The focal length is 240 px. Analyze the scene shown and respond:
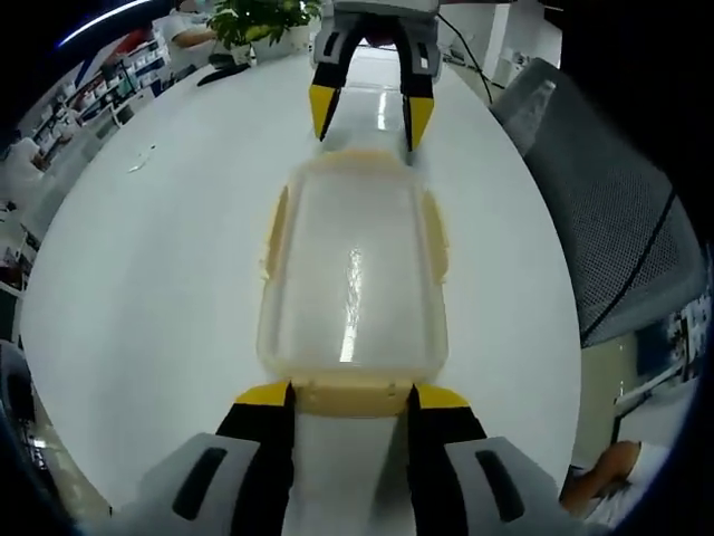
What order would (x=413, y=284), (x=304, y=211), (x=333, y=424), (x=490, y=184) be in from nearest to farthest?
(x=333, y=424), (x=413, y=284), (x=304, y=211), (x=490, y=184)

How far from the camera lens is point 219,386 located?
0.118m

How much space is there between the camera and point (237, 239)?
164mm

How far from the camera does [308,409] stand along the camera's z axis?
0.351ft

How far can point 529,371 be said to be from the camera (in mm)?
121

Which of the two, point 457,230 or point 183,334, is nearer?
point 183,334

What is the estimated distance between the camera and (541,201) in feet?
0.638

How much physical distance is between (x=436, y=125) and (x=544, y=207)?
0.167m

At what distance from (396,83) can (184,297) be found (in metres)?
0.458

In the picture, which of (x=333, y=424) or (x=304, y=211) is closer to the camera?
(x=333, y=424)

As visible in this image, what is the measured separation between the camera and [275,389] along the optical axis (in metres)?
0.093

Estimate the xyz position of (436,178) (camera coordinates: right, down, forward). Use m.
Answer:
(0.077, -0.090, 0.195)

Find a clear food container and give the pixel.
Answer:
(355,279)

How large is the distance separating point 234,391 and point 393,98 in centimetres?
39.7

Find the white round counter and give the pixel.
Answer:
[145,268]

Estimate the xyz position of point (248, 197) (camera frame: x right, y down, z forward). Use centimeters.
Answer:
(-9.1, -6.9, 18.3)

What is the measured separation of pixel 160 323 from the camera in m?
0.133

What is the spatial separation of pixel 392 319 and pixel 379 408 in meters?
0.049

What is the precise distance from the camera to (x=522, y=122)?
0.261 meters

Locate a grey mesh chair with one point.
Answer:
(602, 212)
